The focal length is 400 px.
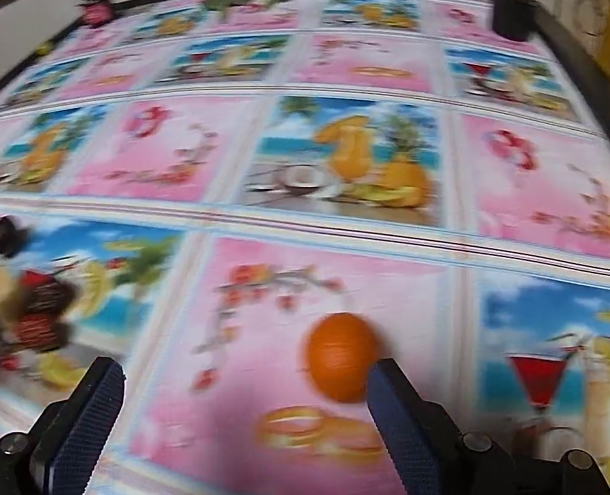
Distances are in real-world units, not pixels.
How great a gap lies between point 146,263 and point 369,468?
0.161 m

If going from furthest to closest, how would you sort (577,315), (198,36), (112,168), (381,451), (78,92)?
(198,36)
(78,92)
(112,168)
(577,315)
(381,451)

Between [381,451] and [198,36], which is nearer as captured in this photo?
[381,451]

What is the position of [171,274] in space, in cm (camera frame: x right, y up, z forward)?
(-7.3, -1.5, 21.0)

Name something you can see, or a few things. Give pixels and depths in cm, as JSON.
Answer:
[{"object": "mandarin", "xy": [340, 357], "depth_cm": 14.3}]

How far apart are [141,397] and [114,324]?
0.047 meters

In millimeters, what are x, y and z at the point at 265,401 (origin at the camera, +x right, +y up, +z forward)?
(-16, -67, 163)

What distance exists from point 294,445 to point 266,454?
0.012 metres

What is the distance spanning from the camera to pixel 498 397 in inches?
6.10

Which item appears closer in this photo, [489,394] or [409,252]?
[489,394]

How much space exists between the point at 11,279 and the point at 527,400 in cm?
26.9

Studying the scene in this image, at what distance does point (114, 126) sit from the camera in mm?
316

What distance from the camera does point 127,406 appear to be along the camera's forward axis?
162 millimetres

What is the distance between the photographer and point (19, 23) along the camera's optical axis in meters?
1.242

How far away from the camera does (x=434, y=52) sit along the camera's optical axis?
36.1 cm

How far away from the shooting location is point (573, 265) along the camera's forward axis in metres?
0.193

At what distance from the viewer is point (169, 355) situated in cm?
17.9

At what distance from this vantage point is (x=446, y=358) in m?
0.170
